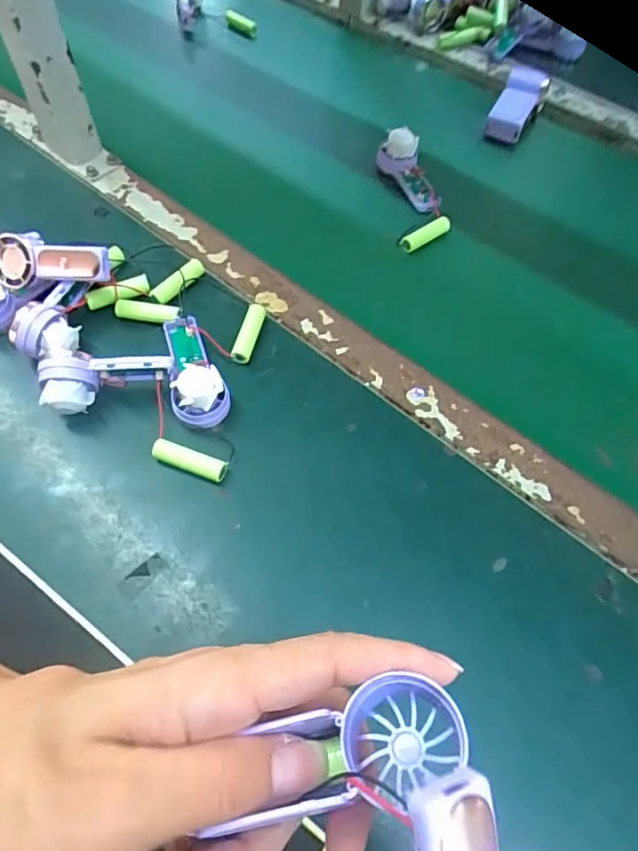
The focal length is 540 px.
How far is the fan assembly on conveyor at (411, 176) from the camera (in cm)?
50.8
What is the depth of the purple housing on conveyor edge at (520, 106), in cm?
54.7
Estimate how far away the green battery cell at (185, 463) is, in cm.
36.6
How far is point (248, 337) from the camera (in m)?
0.39
